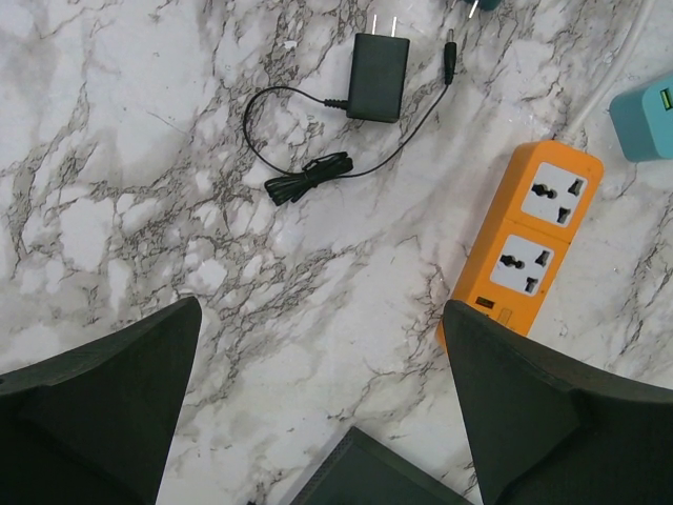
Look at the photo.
If you tore the picture into two strips with a vertical tear separating the black adapter at pixel (380,55) from the orange power strip, which strip would the orange power strip be on, the left or right strip? -> Right
If someone looked at this image through the back of the sheet, on which side of the black adapter at pixel (380,55) would they see the small teal adapter at pixel (641,113), right or left? -> Left
If I flick the orange power strip sideways toward whichever left-or-right border of the image is closest, does it go right or left? -> Right
To approach the small teal adapter at pixel (641,113) from its side facing away from the gripper, should you come in from the left or right, in the camera's view? -> Right
